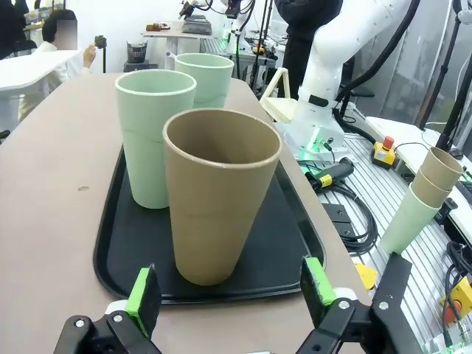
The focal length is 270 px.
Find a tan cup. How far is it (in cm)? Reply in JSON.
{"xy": [217, 199], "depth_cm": 17.4}
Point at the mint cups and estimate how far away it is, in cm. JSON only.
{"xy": [153, 136], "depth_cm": 25.8}
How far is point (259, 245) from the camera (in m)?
0.312
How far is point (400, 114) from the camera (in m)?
2.788
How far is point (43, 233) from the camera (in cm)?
26.5
